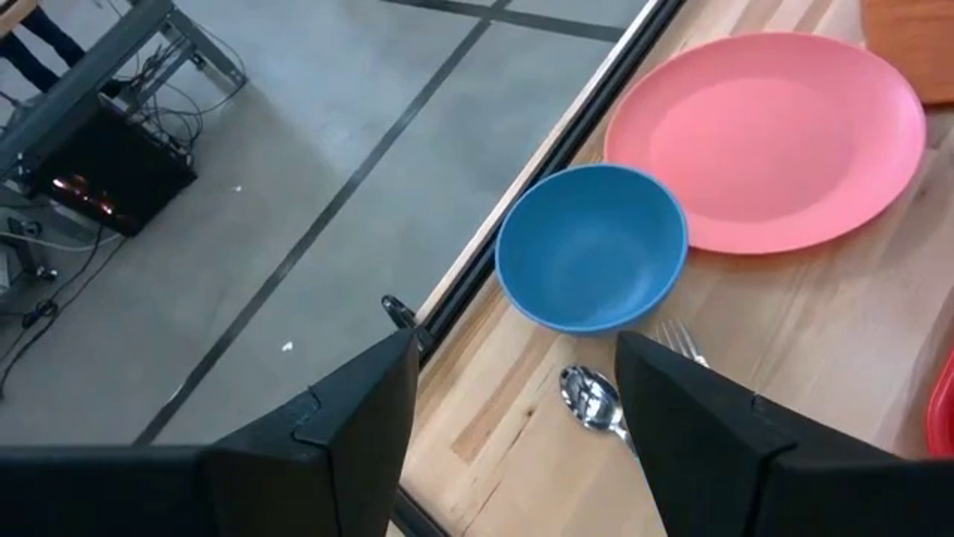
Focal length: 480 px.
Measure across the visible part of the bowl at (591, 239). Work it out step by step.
Physical span ≈ 14.8 cm
Opposite edges: (497, 249), (686, 249)
Span in the image = 686 − 497 = 189 px
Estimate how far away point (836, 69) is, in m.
0.435
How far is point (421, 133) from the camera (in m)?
1.921
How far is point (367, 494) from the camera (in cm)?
7.3
